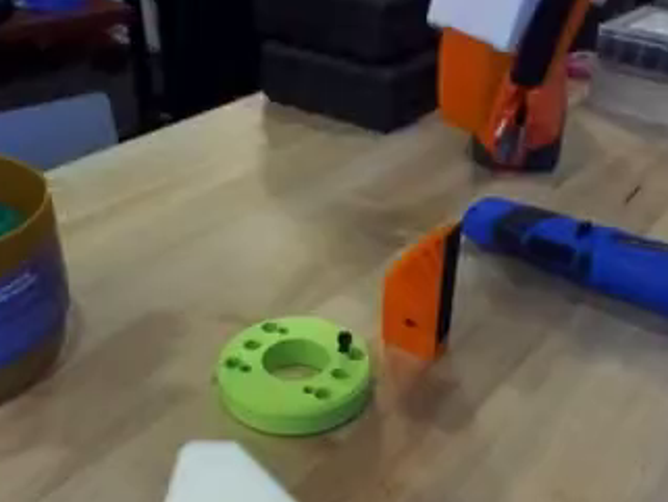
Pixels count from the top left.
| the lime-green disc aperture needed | 0.085 metres |
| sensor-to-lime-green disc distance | 0.452 metres |
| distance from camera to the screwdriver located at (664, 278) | 0.491 metres |
